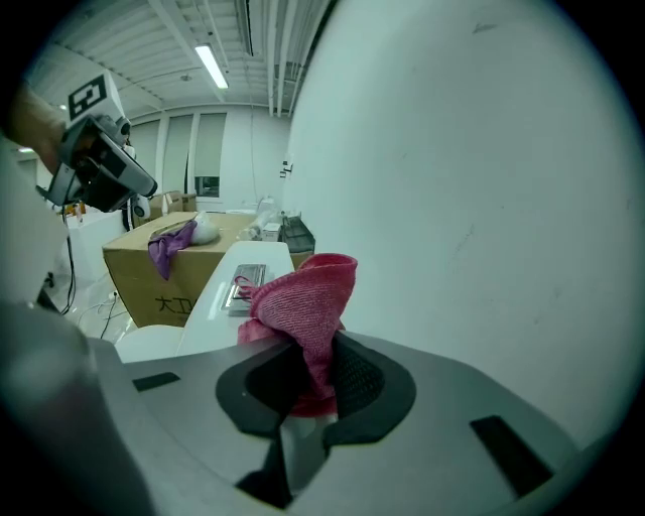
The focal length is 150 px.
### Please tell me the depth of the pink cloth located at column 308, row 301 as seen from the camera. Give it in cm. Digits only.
9.0

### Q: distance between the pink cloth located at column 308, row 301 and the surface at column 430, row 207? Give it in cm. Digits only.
13.7

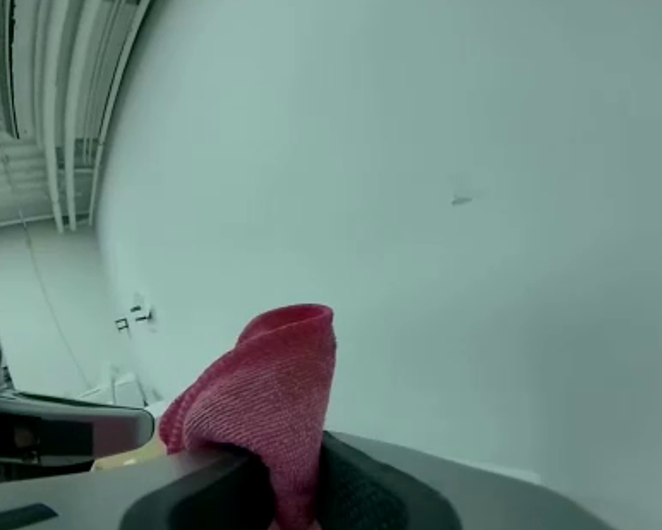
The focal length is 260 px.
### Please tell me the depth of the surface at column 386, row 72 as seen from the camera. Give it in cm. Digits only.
38.3

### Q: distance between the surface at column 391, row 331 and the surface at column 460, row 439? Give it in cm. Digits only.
22.5

